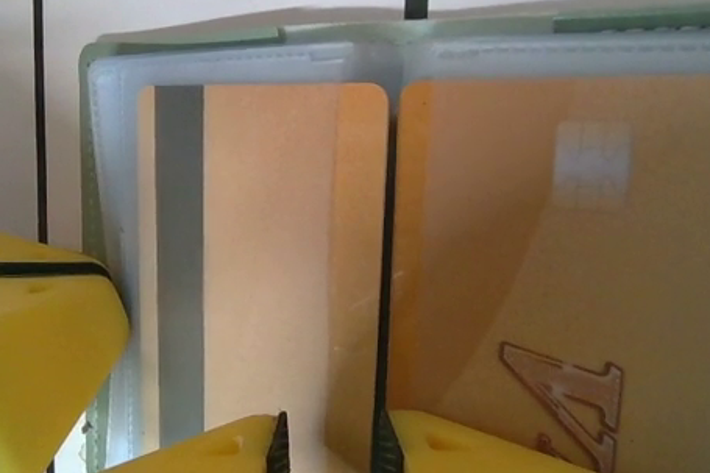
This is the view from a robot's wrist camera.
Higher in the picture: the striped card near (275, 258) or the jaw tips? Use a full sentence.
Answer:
In the picture, the striped card near (275, 258) appears higher than the jaw tips.
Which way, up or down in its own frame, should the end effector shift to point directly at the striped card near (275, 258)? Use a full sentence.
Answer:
In the gripper's own frame, the vertical direction toward the striped card near (275, 258) is up.
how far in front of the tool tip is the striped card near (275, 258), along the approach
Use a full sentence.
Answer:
Along the tool axis, the striped card near (275, 258) sits beyond the tool tip by 0.019 metres.
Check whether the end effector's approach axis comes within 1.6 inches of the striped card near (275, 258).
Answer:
yes
